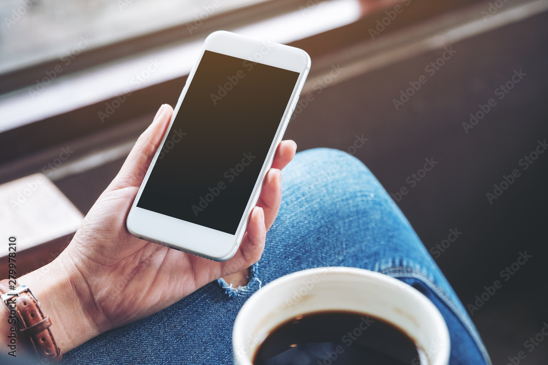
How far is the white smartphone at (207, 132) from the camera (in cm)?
78.2
